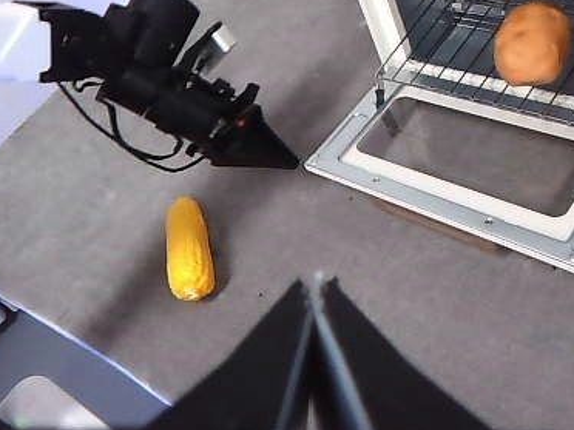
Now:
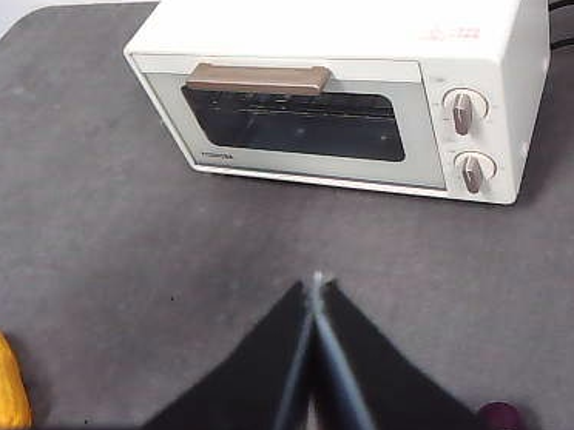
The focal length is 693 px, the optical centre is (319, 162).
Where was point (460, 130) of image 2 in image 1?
out of view
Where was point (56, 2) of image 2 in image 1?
out of view
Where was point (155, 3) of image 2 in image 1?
out of view
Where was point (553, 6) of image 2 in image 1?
out of view
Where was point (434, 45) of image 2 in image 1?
out of view
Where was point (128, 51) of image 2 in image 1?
out of view
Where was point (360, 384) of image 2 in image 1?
on the gripper
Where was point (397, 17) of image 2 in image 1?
out of view
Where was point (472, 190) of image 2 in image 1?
out of view
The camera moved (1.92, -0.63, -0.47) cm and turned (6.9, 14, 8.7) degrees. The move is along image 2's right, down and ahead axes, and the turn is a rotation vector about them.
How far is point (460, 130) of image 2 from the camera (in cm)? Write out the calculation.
Match in image 1: out of view, so can't triangulate
Estimated depth ≈ 57.4 cm
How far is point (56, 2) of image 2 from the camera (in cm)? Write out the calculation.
Match in image 1: out of view, so can't triangulate
Estimated depth ≈ 119.6 cm
